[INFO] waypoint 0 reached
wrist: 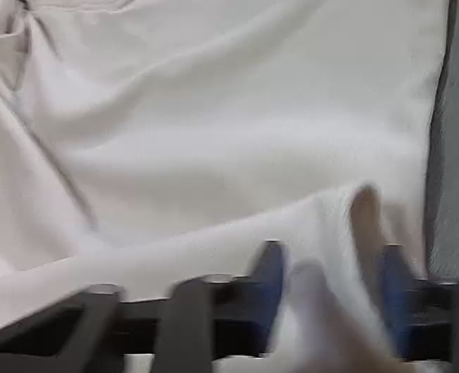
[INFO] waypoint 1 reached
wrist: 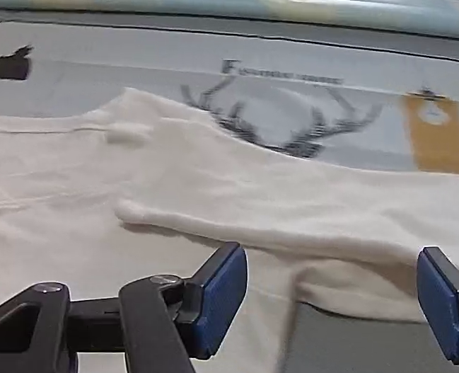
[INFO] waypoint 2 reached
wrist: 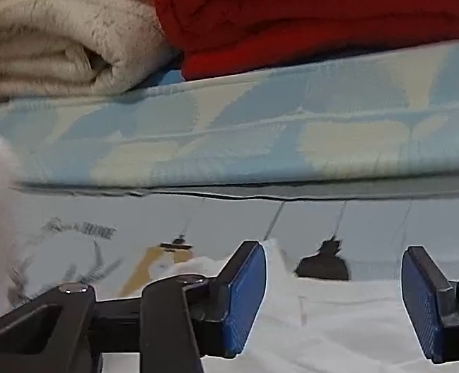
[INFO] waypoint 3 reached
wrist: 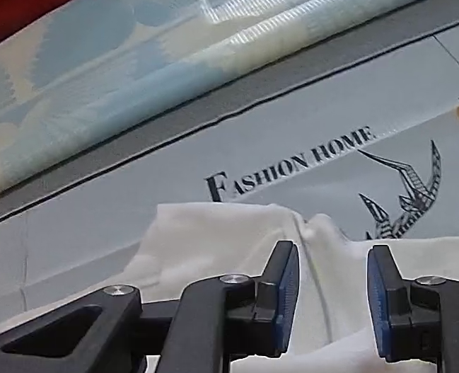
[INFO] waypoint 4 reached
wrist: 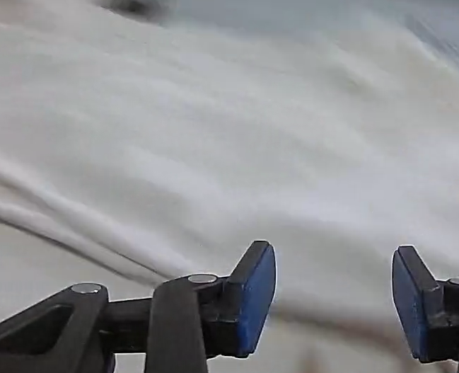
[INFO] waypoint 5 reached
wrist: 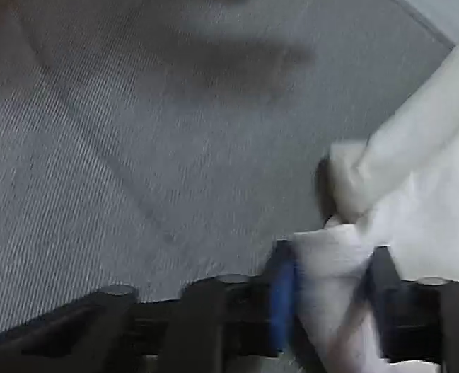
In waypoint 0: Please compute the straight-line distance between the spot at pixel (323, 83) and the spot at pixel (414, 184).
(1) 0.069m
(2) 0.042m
1
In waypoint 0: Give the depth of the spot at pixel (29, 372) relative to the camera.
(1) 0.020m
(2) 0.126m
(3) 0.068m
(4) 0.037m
3
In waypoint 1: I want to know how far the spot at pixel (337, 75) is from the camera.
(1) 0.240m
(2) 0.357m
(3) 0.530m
3
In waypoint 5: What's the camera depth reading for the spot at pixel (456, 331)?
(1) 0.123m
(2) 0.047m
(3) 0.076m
3
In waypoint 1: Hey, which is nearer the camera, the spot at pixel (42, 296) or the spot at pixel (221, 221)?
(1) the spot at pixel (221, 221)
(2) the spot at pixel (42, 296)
2
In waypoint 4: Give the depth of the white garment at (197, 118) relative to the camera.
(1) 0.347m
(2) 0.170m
1
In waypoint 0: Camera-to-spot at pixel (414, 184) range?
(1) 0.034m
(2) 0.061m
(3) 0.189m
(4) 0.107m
3
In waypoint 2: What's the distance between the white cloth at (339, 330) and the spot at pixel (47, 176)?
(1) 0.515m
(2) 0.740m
1
